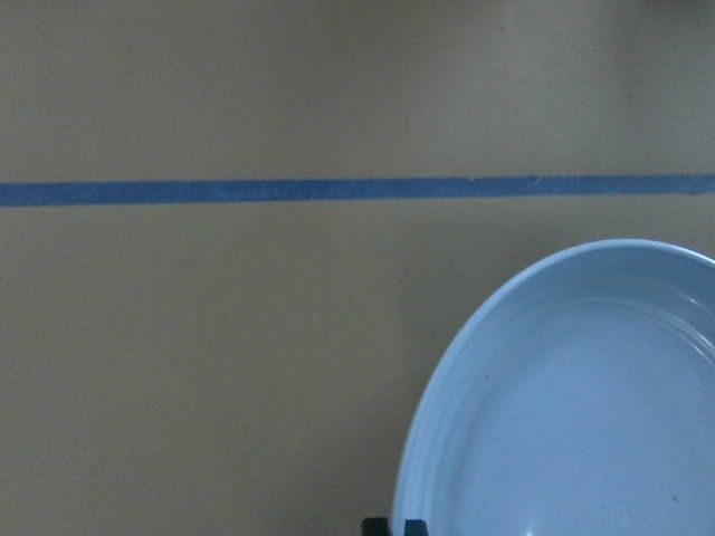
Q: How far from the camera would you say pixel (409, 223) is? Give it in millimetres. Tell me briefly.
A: That's 237 mm.
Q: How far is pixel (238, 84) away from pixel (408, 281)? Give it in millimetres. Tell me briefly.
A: I get 118 mm.
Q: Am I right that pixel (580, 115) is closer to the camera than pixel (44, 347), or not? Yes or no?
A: no
